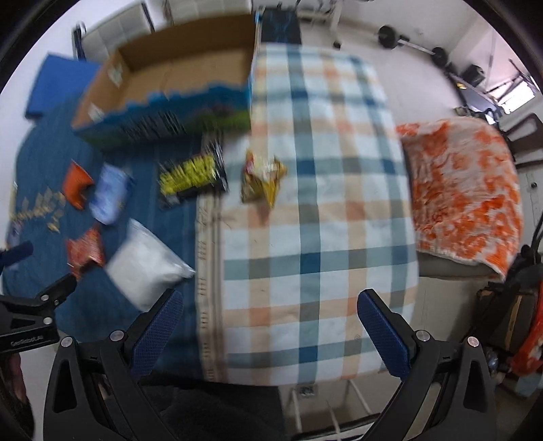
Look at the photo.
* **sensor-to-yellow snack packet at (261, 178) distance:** 12.0 inches
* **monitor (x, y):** Can't see any monitor
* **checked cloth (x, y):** (322, 254)
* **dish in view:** No
